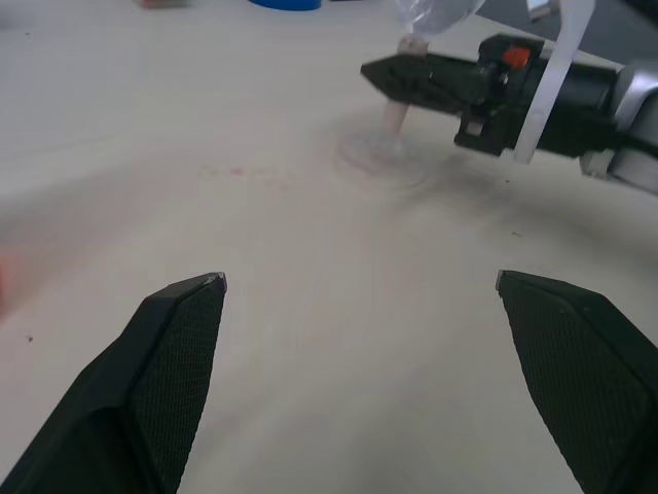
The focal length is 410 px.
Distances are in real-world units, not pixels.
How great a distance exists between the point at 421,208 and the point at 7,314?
0.224m

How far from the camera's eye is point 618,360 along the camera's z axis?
6.3cm

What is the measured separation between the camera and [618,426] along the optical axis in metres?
0.063

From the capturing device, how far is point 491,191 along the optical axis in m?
0.288

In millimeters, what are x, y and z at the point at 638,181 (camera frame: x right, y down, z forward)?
(165, -35, 219)

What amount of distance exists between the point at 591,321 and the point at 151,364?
0.074m

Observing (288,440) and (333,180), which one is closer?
(288,440)

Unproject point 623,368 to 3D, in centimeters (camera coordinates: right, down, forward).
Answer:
(4.4, 1.9, 6.2)

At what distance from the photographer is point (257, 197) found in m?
0.253

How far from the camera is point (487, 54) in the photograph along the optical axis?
8.71 inches

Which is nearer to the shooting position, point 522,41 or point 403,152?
point 522,41

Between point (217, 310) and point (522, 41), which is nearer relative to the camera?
point (217, 310)

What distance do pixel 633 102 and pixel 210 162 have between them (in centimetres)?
24.4

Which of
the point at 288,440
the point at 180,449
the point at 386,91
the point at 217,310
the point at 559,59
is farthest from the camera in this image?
the point at 386,91

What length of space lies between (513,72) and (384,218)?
0.347 ft

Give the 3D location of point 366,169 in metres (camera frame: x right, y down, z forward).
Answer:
(0.025, -0.055, 0.291)

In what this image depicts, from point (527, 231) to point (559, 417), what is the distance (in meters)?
0.202

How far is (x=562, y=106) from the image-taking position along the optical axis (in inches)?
8.38

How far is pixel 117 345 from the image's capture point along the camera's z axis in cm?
6.7

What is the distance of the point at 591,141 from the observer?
0.709 ft

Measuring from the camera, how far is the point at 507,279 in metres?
0.099

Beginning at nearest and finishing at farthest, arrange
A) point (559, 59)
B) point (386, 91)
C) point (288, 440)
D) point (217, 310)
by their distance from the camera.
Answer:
point (217, 310), point (288, 440), point (559, 59), point (386, 91)

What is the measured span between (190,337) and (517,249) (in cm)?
21.6
